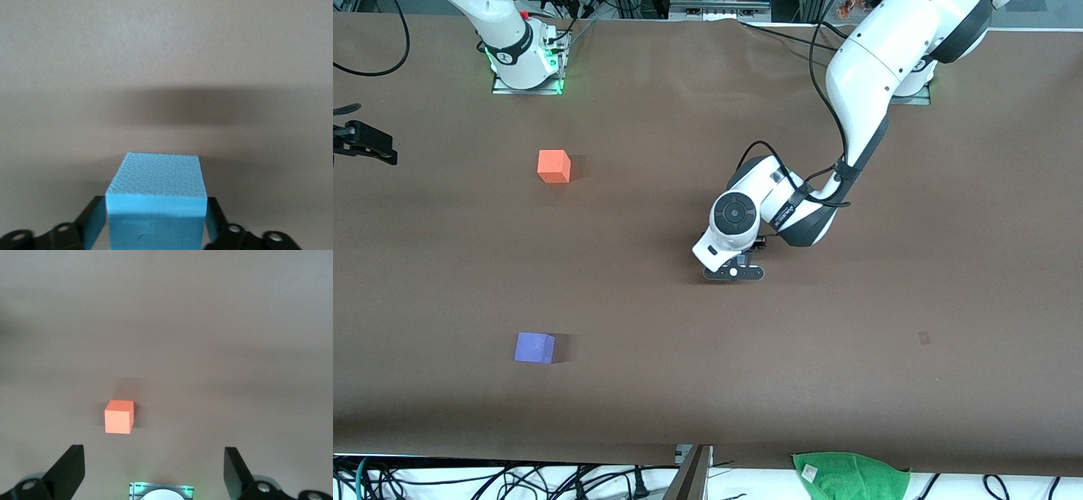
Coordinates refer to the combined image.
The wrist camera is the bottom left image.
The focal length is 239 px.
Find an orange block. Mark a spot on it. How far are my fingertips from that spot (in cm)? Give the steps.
Where the fingertips would meet: at (156, 451), depth: about 16.4 cm
Orange block: at (119, 416), depth: about 58.1 cm
Ahead = object depth - fingertip depth = 58.1 - 16.4 = 41.7 cm
Right of the fingertips: about -11.7 cm
Down from the fingertips: about 6.8 cm
Total distance = sqrt(ahead^2 + right^2 + down^2) = sqrt(41.7^2 + (-11.7)^2 + 6.8^2) = 43.8 cm
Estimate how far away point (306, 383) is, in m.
0.609
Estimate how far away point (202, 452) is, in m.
0.679
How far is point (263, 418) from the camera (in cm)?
64.2
